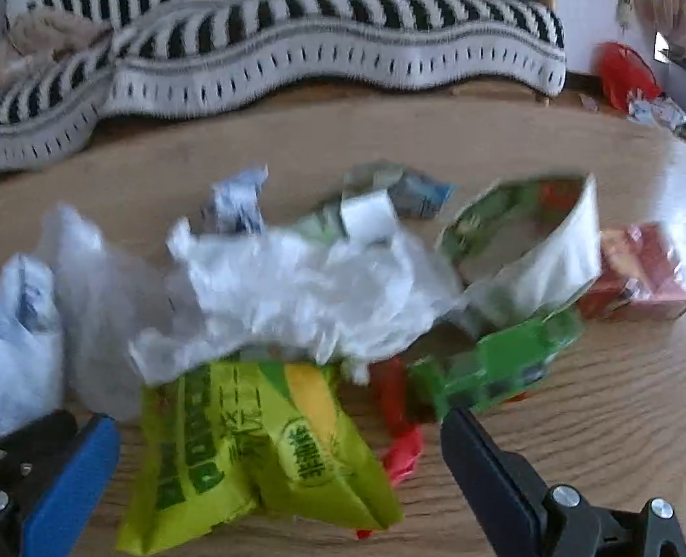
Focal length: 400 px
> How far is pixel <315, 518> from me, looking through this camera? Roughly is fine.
10 centimeters
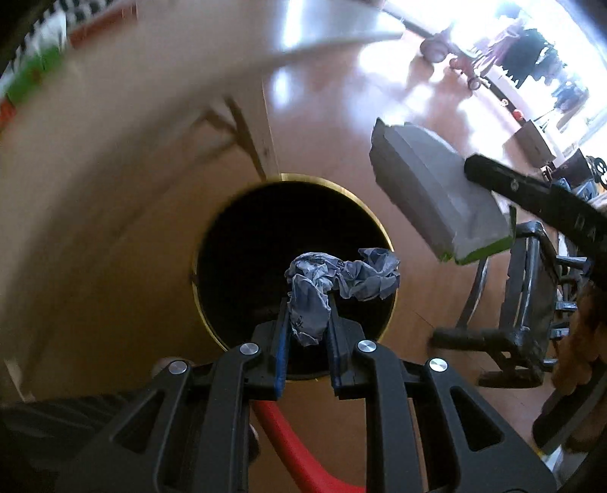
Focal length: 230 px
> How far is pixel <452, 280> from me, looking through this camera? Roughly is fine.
63 centimeters
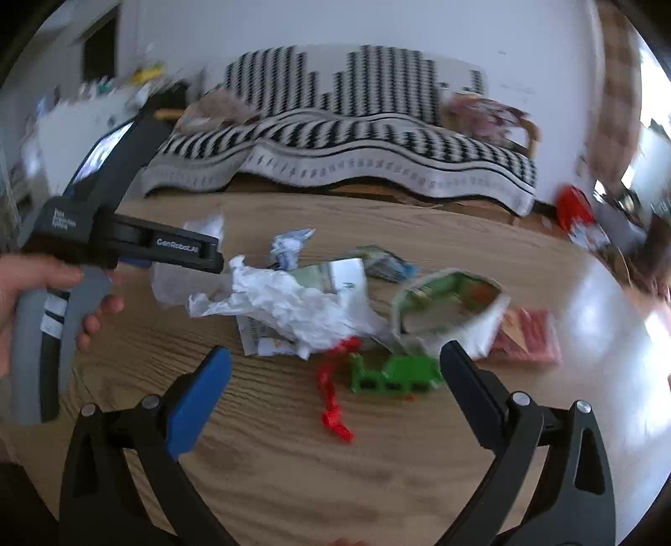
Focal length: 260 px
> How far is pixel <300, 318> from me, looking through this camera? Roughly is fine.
15 centimeters
